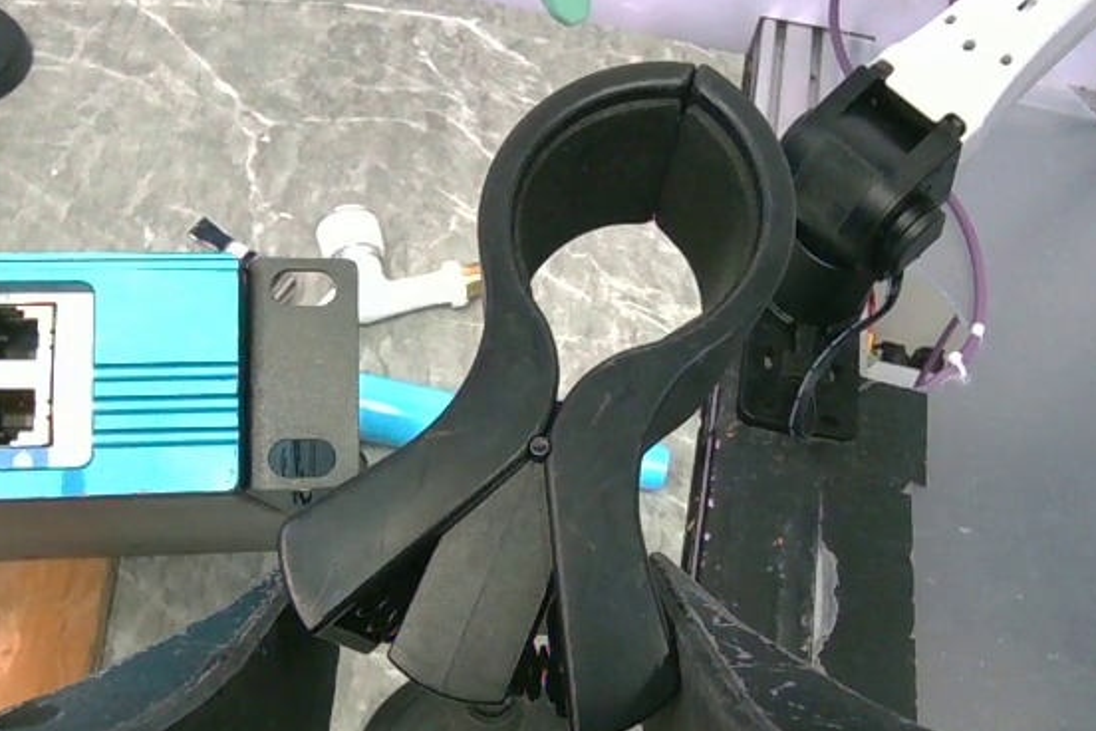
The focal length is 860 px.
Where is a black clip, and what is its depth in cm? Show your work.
Pixel: (479, 539)
Edges: (437, 692), (737, 91)
Size in pixels = sqrt((737 - 437)**2 + (692 - 91)**2) = 672 px
True size ~ 9.8 cm
Distance from the camera = focal length * true size / size in pixels = 860 * 9.8 / 672 = 12.5 cm
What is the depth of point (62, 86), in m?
0.588
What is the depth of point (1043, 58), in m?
0.407
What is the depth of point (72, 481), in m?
0.144
